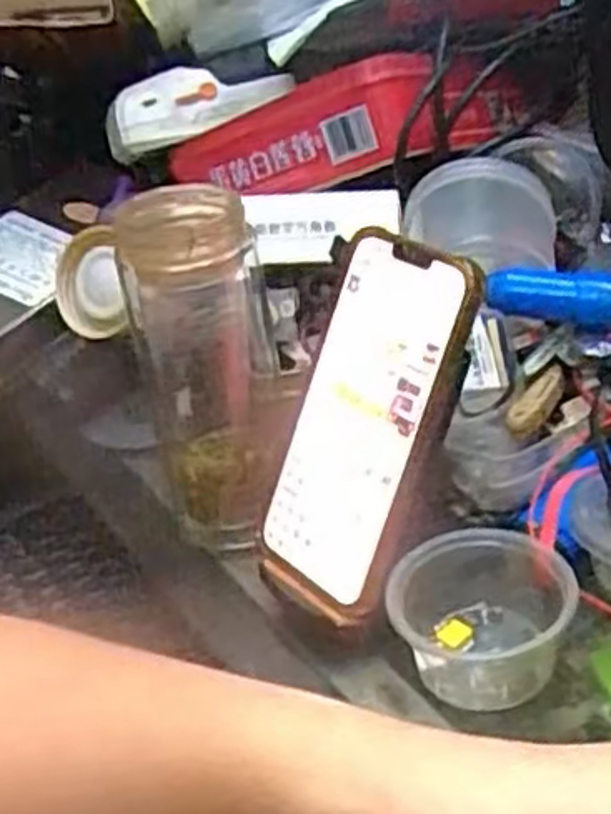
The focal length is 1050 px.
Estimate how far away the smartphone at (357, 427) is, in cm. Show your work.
Edge pixels: (424, 245), (313, 616)
True span parallel to the image plane ≈ 17.0 cm
Apparent span = √((424 - 313)² + (616 - 245)²) = 387 px
Distance = focal length × true span / apparent span = 1050 × 17.0 / 387 = 46.1 cm
